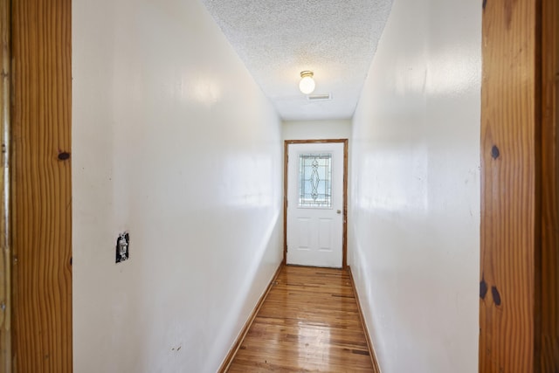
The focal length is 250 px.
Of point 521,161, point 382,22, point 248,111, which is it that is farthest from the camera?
point 248,111

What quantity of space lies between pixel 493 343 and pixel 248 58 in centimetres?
226

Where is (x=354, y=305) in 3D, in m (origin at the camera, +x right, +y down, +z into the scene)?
(0.83, 1.32, 2.78)

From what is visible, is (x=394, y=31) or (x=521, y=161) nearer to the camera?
(x=521, y=161)

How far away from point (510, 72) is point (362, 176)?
2.37 metres

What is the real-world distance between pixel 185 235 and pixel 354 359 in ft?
5.40

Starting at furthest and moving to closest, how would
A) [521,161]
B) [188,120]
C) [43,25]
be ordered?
[188,120] → [43,25] → [521,161]

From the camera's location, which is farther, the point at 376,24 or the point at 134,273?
the point at 376,24

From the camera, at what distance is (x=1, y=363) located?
0.41 meters

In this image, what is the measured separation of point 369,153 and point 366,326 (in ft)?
5.09

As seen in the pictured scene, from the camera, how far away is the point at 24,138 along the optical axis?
438mm

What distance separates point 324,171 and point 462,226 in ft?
11.1

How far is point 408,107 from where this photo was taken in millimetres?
1146

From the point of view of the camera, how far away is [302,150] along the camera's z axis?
4.07m

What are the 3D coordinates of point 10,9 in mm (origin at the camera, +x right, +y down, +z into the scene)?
(-450, -297, 417)

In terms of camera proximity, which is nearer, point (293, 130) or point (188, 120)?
point (188, 120)

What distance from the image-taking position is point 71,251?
539 mm

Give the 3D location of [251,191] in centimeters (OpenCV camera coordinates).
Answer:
(-28, 5, 243)

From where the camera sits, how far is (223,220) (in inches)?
68.6

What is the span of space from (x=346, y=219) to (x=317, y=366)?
7.80 ft

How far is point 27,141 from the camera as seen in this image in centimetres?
44

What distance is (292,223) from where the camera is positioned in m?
4.13

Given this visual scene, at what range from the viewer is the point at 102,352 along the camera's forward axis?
31.8 inches
